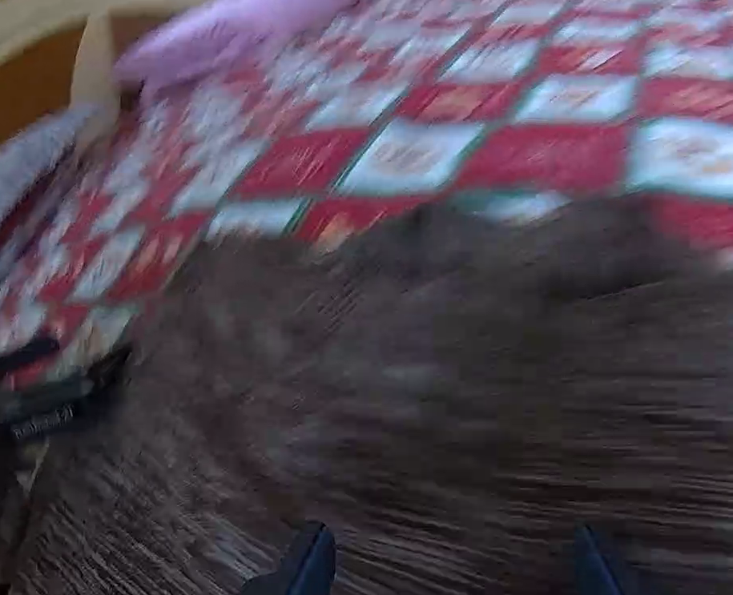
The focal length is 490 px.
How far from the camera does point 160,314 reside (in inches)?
11.49

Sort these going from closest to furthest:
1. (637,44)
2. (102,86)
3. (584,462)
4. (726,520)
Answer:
(726,520), (584,462), (637,44), (102,86)

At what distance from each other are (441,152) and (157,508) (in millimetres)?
274

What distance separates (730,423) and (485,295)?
0.367 ft

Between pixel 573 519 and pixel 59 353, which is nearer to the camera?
pixel 573 519

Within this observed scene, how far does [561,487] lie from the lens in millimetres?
131

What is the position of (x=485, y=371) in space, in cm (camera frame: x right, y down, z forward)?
(4.3, 2.7, 17.3)

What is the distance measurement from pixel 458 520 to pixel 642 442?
0.206 feet

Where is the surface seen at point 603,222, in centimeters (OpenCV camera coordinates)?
(9.8, -3.6, 19.1)

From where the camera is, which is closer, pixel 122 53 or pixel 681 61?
pixel 681 61

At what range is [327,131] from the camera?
416 millimetres

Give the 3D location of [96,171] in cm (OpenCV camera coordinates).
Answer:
(-49.5, -25.1, 78.7)

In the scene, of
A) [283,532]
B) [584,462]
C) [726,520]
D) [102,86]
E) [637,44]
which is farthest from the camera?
[102,86]

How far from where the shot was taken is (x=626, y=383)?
145 millimetres

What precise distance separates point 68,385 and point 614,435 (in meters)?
0.26

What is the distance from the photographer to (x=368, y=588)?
13.3 cm

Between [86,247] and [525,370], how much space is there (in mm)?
520

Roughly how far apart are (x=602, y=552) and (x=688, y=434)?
0.06 metres

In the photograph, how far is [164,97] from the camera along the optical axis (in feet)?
3.33

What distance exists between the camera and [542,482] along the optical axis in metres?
0.14

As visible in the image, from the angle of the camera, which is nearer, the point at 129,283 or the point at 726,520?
the point at 726,520

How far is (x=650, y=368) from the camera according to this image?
0.14m

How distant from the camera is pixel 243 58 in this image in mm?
872
